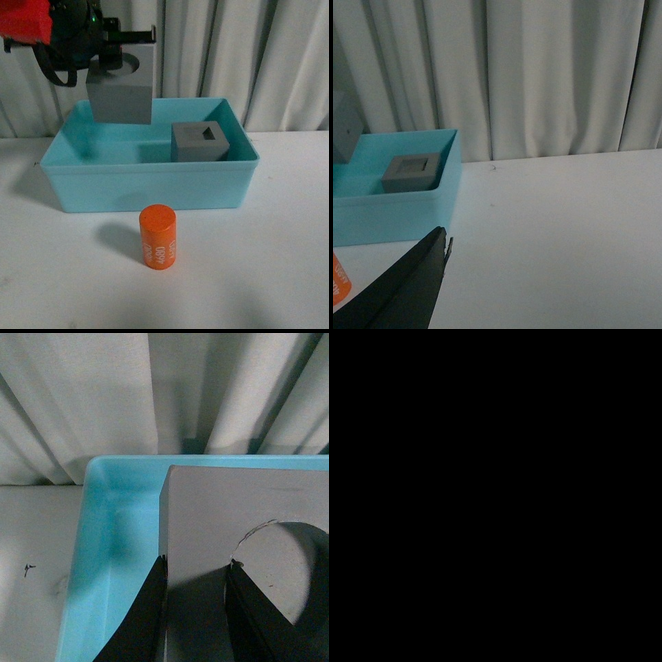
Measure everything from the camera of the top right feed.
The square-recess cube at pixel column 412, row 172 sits 17 in from the gripper's fingertips.
